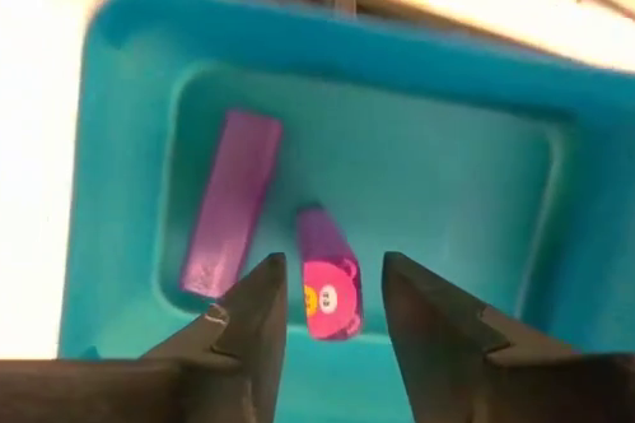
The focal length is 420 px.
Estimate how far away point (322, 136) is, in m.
0.177
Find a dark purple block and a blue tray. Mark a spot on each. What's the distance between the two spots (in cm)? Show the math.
Dark purple block: pixel (243, 168), depth: about 16.5 cm
Blue tray: pixel (508, 163), depth: about 18.4 cm
Difference in the image plane: about 11.5 cm
Depth difference = 18.4 - 16.5 = 1.9 cm
Total distance = sqrt(difference in the image plane^2 + depth difference^2) = sqrt(11.5^2 + 1.9^2) = 11.7 cm
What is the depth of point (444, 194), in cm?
18.5
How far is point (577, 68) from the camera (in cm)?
11.6
